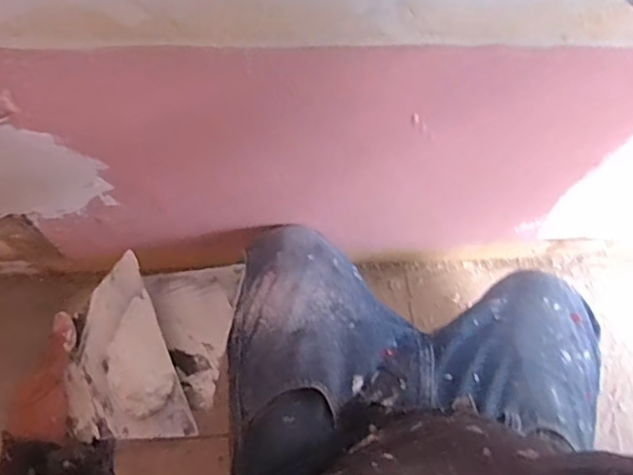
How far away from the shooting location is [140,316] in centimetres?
43.1

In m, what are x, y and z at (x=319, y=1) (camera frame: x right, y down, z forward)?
(0.002, -0.175, 0.420)

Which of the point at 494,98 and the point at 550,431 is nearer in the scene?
the point at 494,98

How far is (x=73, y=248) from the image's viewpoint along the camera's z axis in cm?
83.8

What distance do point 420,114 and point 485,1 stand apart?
0.526ft

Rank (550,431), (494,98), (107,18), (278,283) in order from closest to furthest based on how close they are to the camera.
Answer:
(107,18), (494,98), (550,431), (278,283)

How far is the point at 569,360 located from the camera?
0.695 m

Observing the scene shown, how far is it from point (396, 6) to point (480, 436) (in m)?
0.327

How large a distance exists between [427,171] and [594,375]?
1.088 feet

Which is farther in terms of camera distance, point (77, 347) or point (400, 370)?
point (400, 370)

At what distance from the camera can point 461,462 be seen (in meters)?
0.367

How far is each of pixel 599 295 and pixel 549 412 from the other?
53.2 cm

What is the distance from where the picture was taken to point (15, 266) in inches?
37.05

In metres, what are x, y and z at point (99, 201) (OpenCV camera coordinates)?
(-0.276, -0.046, 0.723)

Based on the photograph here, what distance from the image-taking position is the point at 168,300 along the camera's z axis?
0.446 meters

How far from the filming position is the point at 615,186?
938mm

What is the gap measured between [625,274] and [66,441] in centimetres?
96.3

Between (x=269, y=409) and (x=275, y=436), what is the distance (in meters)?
0.030

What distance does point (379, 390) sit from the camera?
0.626 metres

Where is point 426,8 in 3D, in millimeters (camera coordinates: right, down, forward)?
(84, -175, 433)

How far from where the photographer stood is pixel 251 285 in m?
0.737

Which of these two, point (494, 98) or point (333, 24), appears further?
point (494, 98)

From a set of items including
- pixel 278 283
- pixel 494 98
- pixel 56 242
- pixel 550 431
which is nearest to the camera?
pixel 494 98
